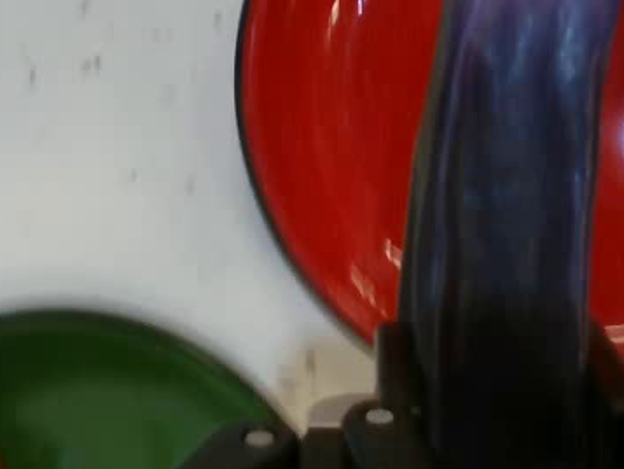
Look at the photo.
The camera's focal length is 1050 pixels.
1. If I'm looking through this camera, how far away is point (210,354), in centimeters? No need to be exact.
38 cm.
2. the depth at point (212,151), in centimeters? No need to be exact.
41 cm.
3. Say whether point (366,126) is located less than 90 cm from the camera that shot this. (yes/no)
Yes.
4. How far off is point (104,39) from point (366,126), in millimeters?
112 mm.
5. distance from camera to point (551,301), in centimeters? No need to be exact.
16 cm.
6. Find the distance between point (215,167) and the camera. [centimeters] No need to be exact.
41 cm.
